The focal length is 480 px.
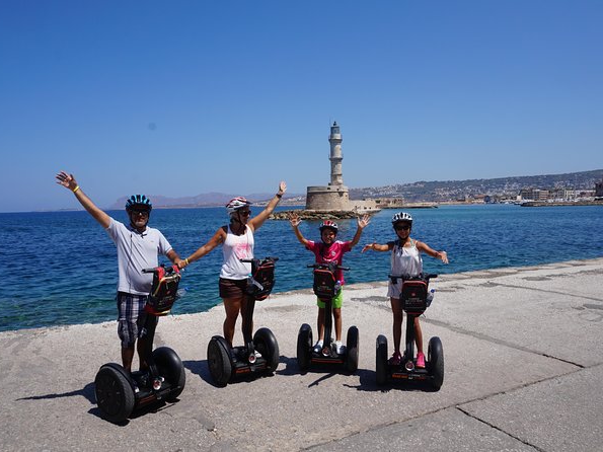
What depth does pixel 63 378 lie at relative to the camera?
5280 mm

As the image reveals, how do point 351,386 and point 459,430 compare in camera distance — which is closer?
point 459,430

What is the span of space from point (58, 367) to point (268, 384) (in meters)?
2.54

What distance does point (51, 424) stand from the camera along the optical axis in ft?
13.6

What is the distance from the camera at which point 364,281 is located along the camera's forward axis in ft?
62.9

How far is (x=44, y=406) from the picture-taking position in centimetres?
451

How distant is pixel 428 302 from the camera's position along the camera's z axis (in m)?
4.81

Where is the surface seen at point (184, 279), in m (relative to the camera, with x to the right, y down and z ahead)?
(-4.97, 2.28, 20.58)

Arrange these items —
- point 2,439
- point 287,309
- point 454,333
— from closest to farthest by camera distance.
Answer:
point 2,439 → point 454,333 → point 287,309

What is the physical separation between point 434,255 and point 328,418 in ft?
6.44

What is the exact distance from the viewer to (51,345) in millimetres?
6484

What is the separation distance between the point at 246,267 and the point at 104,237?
57.6 meters

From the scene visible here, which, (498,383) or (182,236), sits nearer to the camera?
(498,383)

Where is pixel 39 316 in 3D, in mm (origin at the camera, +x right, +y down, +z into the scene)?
(-7599, 2631, 14037)

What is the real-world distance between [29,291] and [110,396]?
679 inches

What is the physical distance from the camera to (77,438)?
3906 mm

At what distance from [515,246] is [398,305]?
106ft

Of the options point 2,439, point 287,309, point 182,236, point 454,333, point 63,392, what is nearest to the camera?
point 2,439

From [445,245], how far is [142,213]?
3498 centimetres

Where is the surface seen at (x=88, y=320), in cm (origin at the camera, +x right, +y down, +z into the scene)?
(-574, 256, 1305)

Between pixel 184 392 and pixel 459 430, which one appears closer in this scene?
pixel 459 430

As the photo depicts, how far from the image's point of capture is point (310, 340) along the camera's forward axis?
5.54 meters

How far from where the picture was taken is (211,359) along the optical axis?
5125 mm
